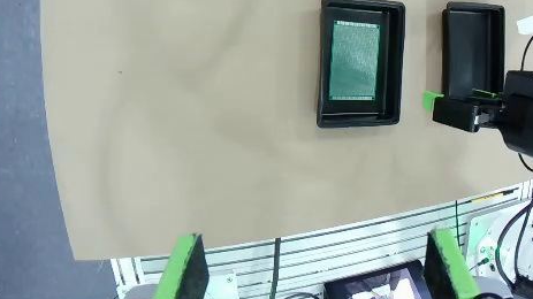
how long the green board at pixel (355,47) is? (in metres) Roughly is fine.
Estimated 0.12 metres.

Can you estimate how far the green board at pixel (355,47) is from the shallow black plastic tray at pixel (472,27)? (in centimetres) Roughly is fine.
My estimate is 24 centimetres.

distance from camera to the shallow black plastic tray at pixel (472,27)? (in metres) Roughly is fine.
Close to 0.70 metres.

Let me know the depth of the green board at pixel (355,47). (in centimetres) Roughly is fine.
63 centimetres, roughly.

